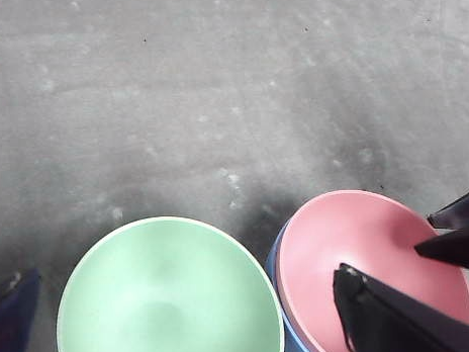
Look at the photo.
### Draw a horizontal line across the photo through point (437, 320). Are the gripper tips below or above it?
In the photo, the gripper tips are above point (437, 320).

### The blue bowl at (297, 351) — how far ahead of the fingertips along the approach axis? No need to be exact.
16 centimeters more.

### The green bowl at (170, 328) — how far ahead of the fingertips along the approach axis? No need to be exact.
19 centimeters more.

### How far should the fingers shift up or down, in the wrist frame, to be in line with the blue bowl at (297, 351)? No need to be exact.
Looks like 16 centimeters down.

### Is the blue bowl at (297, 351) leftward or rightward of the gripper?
Easy: right.

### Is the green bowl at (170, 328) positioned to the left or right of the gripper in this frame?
Pretty sure it's left.

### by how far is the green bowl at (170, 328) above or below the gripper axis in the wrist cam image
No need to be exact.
I'd say 16 centimeters down.

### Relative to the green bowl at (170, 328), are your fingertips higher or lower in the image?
The fingertips are higher in the image.

